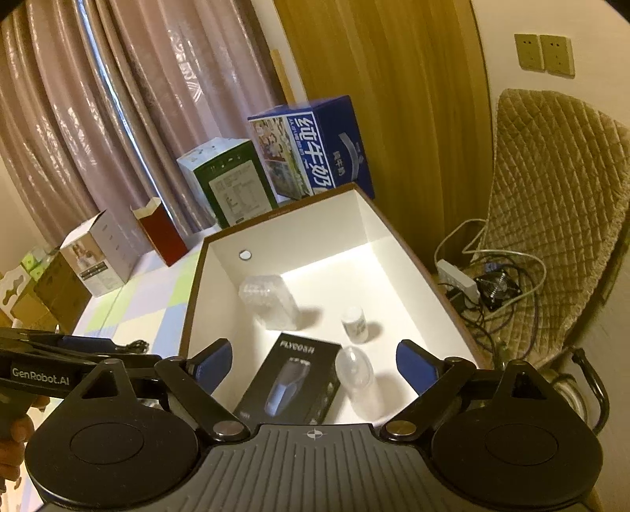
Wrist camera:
- Can you estimate how far the spot at pixel (514, 259) is from the spot at pixel (367, 467)?
A: 816 mm
B: 1305 mm
- A
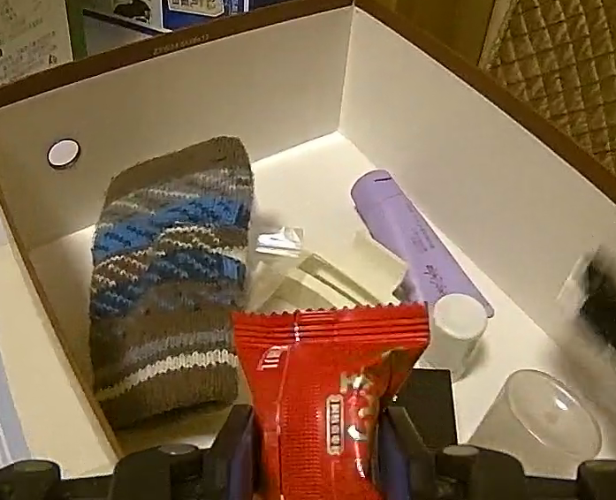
- Can you estimate how far the spot at pixel (151, 4) is from the spot at pixel (322, 278)?
A: 318 mm
B: 136 mm
C: 208 mm
D: 89 mm
- A
